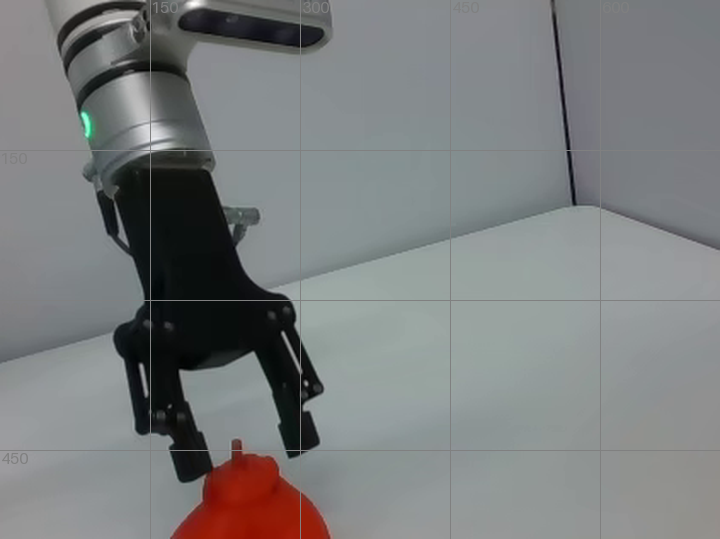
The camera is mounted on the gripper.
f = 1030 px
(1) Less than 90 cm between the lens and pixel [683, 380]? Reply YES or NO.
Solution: YES
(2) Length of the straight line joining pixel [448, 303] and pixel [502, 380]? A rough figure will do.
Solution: 16 cm
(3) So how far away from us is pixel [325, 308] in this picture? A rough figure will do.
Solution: 87 cm
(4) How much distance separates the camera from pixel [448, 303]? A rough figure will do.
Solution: 83 cm
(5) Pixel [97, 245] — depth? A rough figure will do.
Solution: 88 cm
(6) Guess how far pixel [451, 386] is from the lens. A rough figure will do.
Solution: 68 cm
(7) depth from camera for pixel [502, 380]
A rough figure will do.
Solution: 68 cm
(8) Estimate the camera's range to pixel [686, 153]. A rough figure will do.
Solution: 85 cm
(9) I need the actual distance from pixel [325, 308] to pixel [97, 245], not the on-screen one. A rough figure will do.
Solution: 20 cm
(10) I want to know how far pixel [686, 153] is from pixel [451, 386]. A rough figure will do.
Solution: 32 cm
